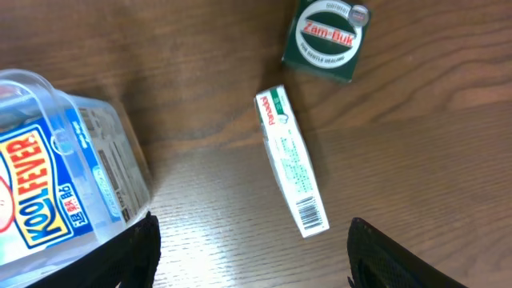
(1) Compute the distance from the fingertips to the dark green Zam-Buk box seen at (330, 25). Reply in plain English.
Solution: From the fingertips, the distance to the dark green Zam-Buk box comes to 190 millimeters.
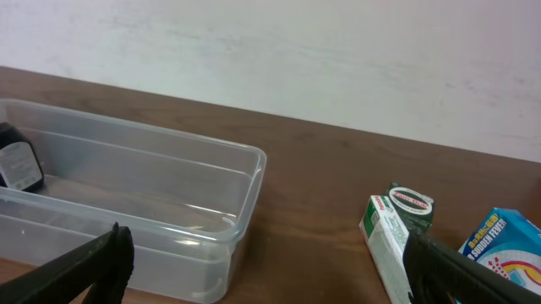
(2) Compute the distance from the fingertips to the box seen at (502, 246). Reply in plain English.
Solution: From the fingertips, the distance to the box seen at (502, 246) comes to 258 millimeters.
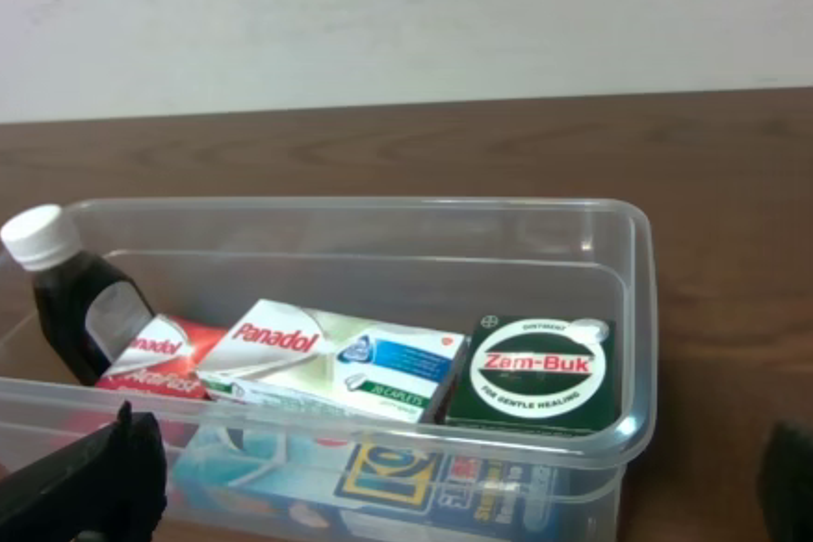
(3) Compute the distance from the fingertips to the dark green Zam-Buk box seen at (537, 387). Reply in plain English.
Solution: From the fingertips, the distance to the dark green Zam-Buk box comes to 151 millimeters.
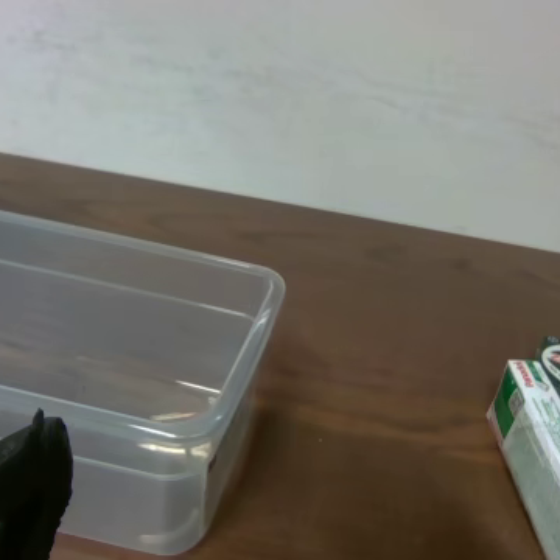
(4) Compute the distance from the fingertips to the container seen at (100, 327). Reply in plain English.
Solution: From the fingertips, the distance to the container comes to 280 millimeters.
